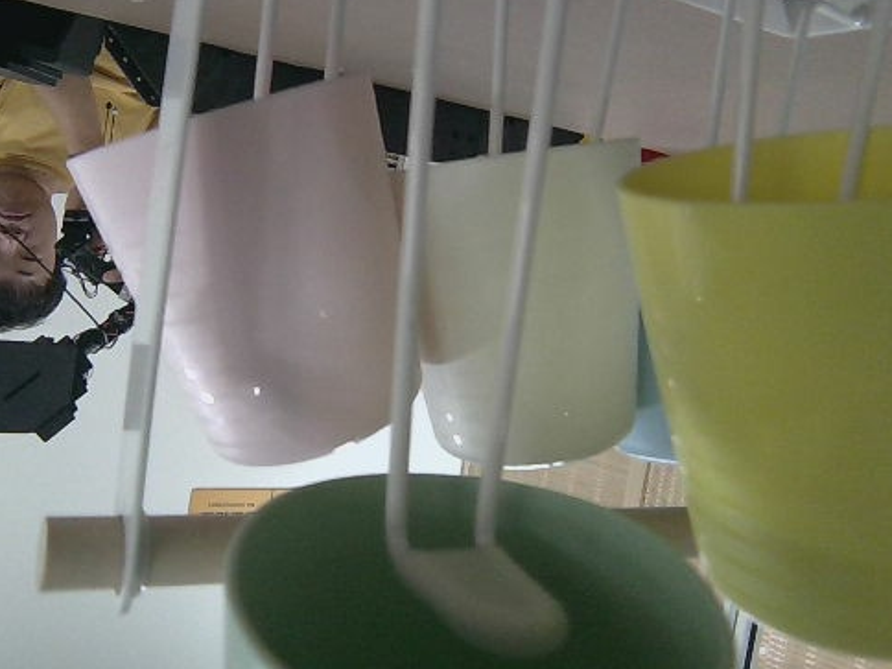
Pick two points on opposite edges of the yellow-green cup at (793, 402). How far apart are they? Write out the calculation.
Real size ≈ 9.6 cm
Edges: (793, 135), (793, 636)
Size in the image = 636 − 135 = 501 px
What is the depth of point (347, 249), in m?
0.189
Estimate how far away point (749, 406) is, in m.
0.142
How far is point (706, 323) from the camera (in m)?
0.144
